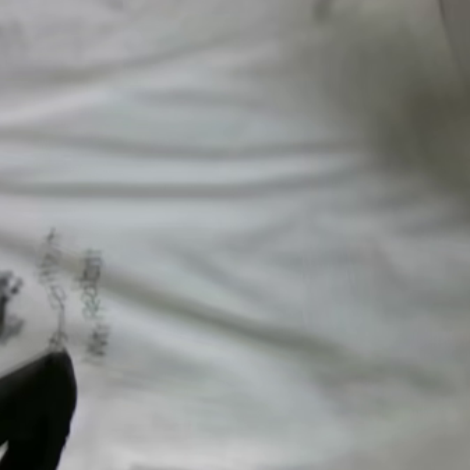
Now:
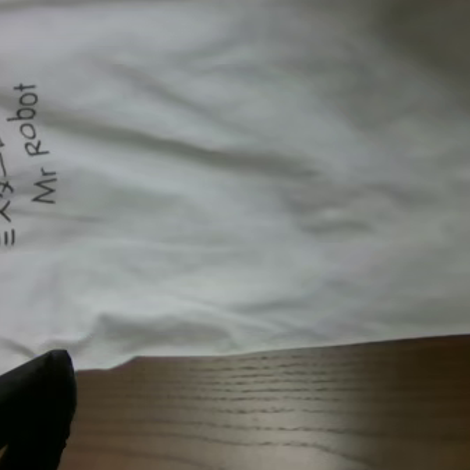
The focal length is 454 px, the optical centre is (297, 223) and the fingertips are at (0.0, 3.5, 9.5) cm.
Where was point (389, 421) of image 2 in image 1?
out of view
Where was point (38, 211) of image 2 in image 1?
[89, 362]
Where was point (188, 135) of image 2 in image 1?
[231, 307]
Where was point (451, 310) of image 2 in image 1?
out of view
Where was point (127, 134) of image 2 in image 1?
[177, 301]
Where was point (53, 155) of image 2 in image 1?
[109, 313]
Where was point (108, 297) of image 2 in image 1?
[140, 451]
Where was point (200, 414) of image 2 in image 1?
out of view
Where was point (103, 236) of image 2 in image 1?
[144, 393]
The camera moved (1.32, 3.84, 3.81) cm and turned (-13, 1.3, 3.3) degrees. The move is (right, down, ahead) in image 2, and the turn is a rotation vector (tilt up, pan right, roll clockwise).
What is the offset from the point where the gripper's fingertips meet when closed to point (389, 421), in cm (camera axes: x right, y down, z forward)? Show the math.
Same point in image 1: out of view, so can't triangulate
Depth by eye ≈ 25.1 cm
Right of the camera = (x - centre x) · depth / focal length = (389 - 297) · 25.1 / 454 = 5.1 cm
Down from the camera = (y - centre y) · depth / focal length = (421 - 223) · 25.1 / 454 = 10.9 cm
Offset = (right, down, depth) - fingertips = (5.1, 10.9, 25.1) - (0.0, 3.5, 9.5) = (5.1, 7.4, 15.6) cm
Between the fingers? no
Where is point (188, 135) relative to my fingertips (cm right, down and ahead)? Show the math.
Same point in image 1: (231, 307)
Lens distortion: small
Without the rotation = (231, 307) rotated by (13, -1.3, -3.3) degrees = (224, 207)
Shift in y = 207 - 135 = 72 px
Pixels from centre = 207 - 223 = -16 px
Depth = (focal length · move down - pixels from centre · move ahead) / shift = (454 · 3.84 - (-16) · 3.81) / 72 = (1743.36 - (-60.96)) / 72 = 1804.32 / 72 = 25.1 cm
Right of the camera = (x - centre x) · depth / focal length = (188 - 297) · 25.1 / 454 = -6.0 cm
Down from the camera = (y - centre y) · depth / focal length = (135 - 223) · 25.1 / 454 = -4.9 cm
Offset = (right, down, depth) - fingertips = (-6.0, -4.9, 25.1) - (0.0, 3.5, 9.5) = (-6.0, -8.4, 15.6) cm
Between the fingers? no
